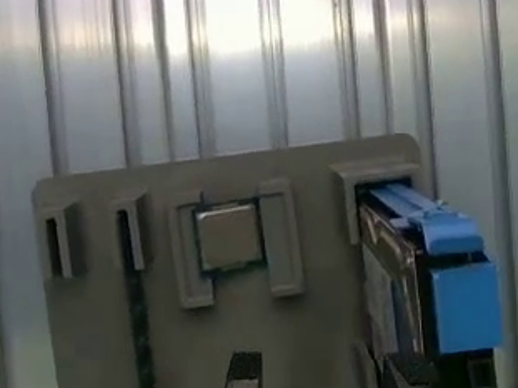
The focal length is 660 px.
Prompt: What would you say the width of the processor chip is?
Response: 33 mm.

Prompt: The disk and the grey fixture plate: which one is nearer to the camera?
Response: The disk.

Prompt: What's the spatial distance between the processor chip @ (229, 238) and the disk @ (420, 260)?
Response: 155 mm.

